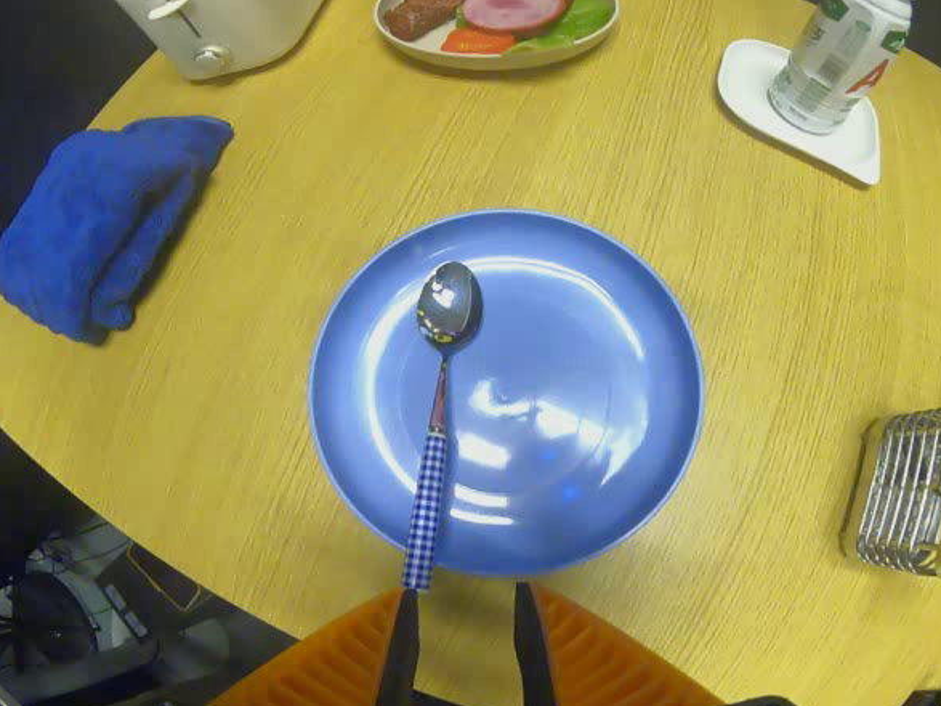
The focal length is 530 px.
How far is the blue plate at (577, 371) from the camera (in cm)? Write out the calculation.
True size: about 20.8 cm
Opposite edges: (310, 392), (701, 392)
Apparent size = 701 - 310 = 391 px
Distance from the camera = focal length * true size / apparent size = 530 * 20.8 / 391 = 28.2 cm
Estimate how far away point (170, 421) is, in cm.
31.4
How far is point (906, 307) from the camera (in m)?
0.266
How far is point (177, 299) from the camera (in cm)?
33.2
